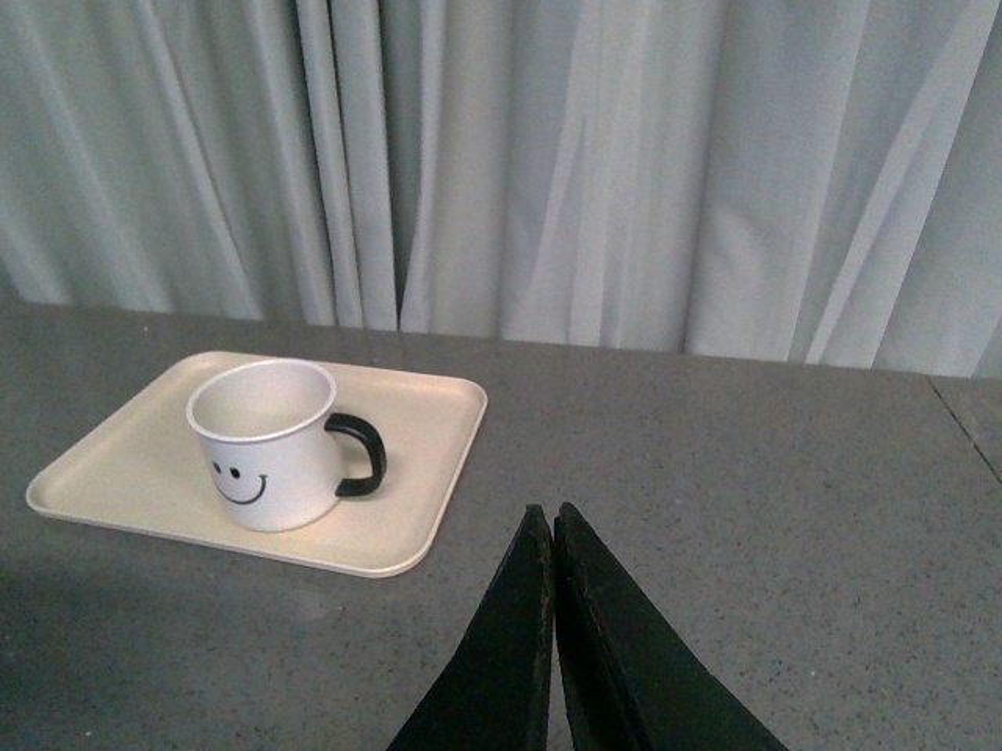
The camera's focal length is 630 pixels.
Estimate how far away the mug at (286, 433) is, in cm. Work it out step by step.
Real size ≈ 12.1 cm
Endpoints: (257, 361), (320, 516)
Size in pixels = √((320 − 257)² + (516 − 361)²) = 167 px
Depth = focal length × real size / size in pixels = 630 × 12.1 / 167 = 45.6 cm
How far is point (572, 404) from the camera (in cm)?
56.9
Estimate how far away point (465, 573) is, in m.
0.400
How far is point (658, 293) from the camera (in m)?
0.628
